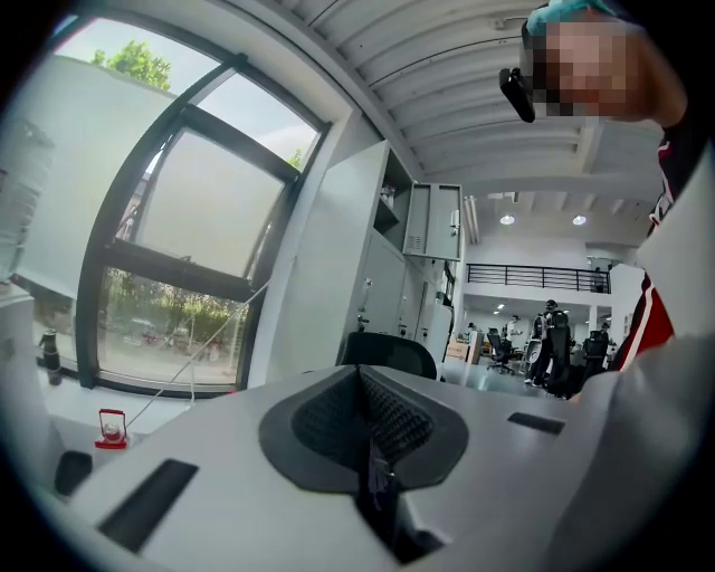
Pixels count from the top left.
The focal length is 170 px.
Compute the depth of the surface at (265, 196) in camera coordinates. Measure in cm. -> 101 centimetres.
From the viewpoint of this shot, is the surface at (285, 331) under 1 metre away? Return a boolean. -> True
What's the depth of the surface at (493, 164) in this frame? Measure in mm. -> 1369 millimetres.
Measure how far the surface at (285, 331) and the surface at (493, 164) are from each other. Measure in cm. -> 251 centimetres.
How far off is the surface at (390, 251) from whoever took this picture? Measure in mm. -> 666 millimetres.
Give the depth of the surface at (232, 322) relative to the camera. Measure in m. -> 0.92 metres.
